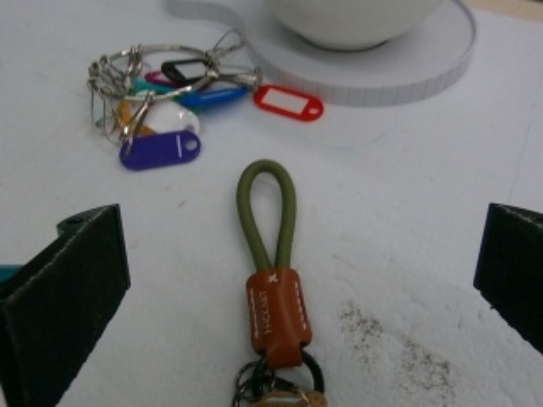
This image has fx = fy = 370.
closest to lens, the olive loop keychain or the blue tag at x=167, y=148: the olive loop keychain
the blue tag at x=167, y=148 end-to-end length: 0.05 meters
